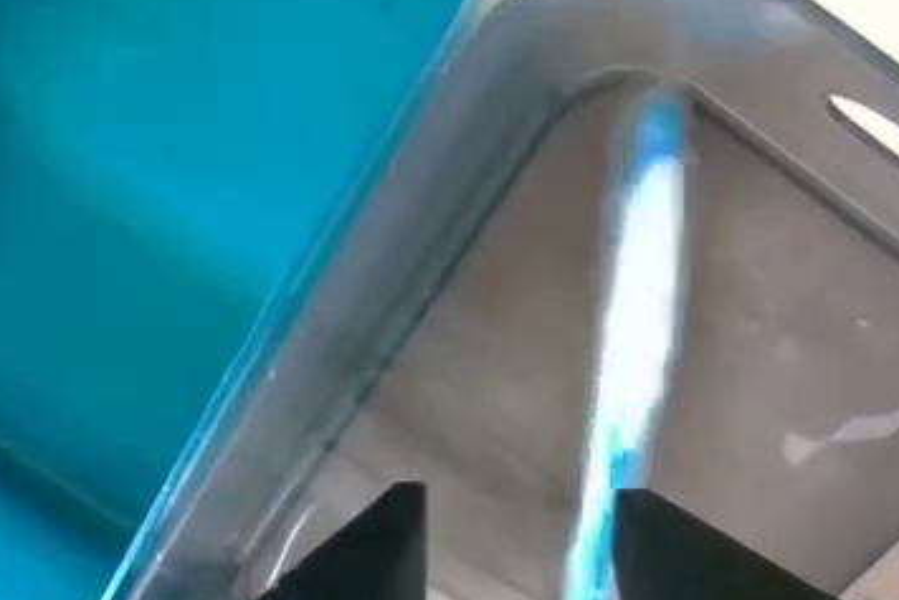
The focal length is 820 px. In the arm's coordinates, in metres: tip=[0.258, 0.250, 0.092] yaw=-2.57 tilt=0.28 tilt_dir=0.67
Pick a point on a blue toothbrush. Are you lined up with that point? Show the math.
Blue toothbrush: pixel (626, 365)
Going straight down, the gripper lands at: (616, 346)
Offset right in the image ≈ 0.003 m
Offset up in the image ≈ -0.004 m
Image right, in the arm's axes = (cos(yaw), sin(yaw)) = (cos(-2.57), sin(-2.57)) = (-0.841, -0.541)
Image up, in the arm's axes = (-sin(yaw), cos(yaw)) = (0.541, -0.841)
Move = offset right · image right + offset up · image up = 0.003 · (-0.841, -0.541) + (-0.004) · (0.541, -0.841) = (-0.005, 0.002) m
New position = tip + move = (0.258, 0.250) + (-0.005, 0.002) = (0.253, 0.252) m
Length of the move = √((-0.005)² + 0.002²) = 0.005 m
Lined up (within 0.02 m)? 0.005 < 0.02, so yes
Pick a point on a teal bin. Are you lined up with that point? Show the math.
Teal bin: pixel (84, 175)
Going straight down, the gripper lands at: (616, 346)
Offset right in the image ≈ -0.123 m
Offset up in the image ≈ 0.034 m
Image right, in the arm's axes = (cos(yaw), sin(yaw)) = (cos(-2.57), sin(-2.57)) = (-0.841, -0.541)
Image up, in the arm's axes = (-sin(yaw), cos(yaw)) = (0.541, -0.841)
Move = offset right · image right + offset up · image up = -0.123 · (-0.841, -0.541) + 0.034 · (0.541, -0.841) = (0.122, 0.038) m
New position = tip + move = (0.258, 0.250) + (0.122, 0.038) = (0.380, 0.288) m
Length of the move = √(0.122² + 0.038²) = 0.128 m
Lined up (within 0.02 m)? 0.128 ≥ 0.02, so no
